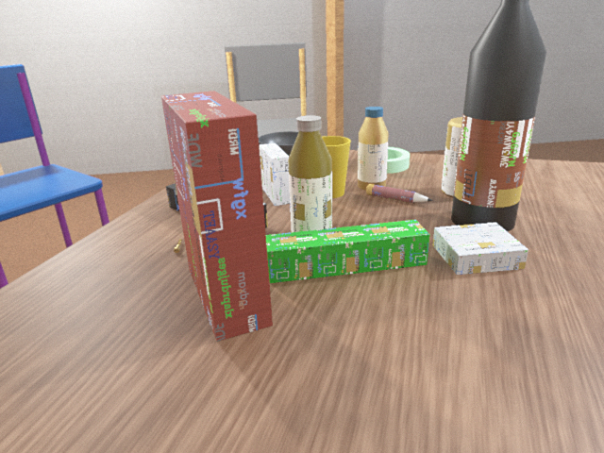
(1) Is the box located at 479,248 in front of the marker located at 395,193, as seen from the camera? True or false?
Solution: true
(2) Camera-to-spot at 180,206 range, in cm?
Solution: roughly 50.6 cm
(3) How far from the camera would you say the spot at 203,220 is, in cm?
Solution: roughly 38.3 cm
(4) How far do you reckon the box located at 479,248 is from the bottle located at 310,178, in cm?
Solution: roughly 21.8 cm
(5) Where along the depth axis is the bottle located at 310,178, counting from the camera, in cm?
Solution: roughly 55.2 cm
(6) If I'm looking through this camera, how far away is the spot at 532,103, in cm?
Solution: roughly 55.7 cm
